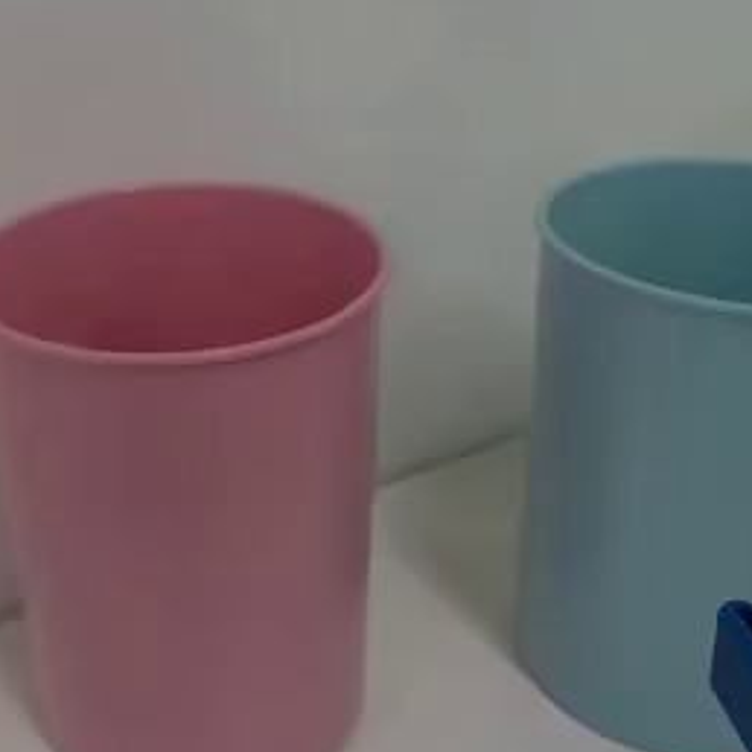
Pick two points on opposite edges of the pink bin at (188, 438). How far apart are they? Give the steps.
Physical span ≈ 14.3 cm
Edge pixels: (7, 498), (368, 498)
Span in the image = 368 − 7 = 361 px
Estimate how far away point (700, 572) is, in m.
0.452
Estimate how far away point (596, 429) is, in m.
0.452
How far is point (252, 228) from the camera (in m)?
0.515
